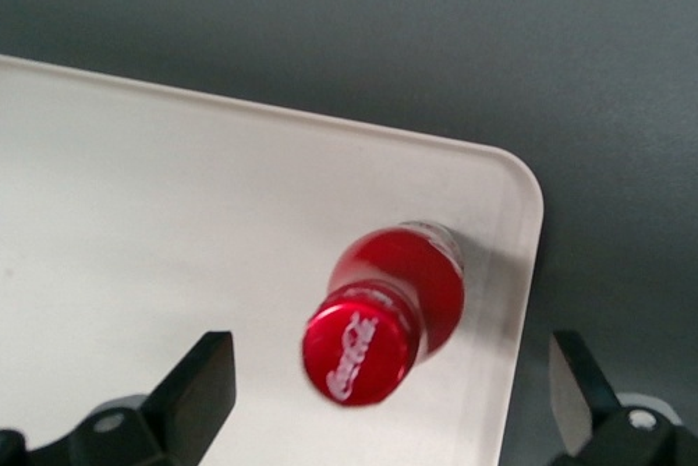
Camera distance of the coke bottle at column 386, row 310?
13 cm
